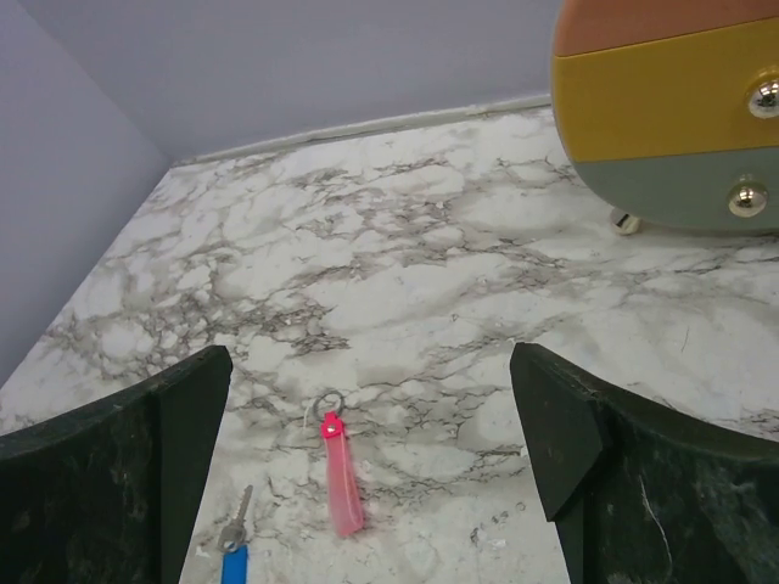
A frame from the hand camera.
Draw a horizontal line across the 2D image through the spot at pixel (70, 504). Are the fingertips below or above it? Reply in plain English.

In the 2D image, the fingertips are above the spot at pixel (70, 504).

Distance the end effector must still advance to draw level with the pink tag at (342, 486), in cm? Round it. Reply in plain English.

4 cm along the approach axis.

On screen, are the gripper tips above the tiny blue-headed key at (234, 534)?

Yes.

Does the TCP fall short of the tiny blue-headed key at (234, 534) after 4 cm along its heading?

no

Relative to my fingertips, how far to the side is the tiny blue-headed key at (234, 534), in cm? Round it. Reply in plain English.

12 cm left.

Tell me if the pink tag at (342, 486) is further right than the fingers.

no

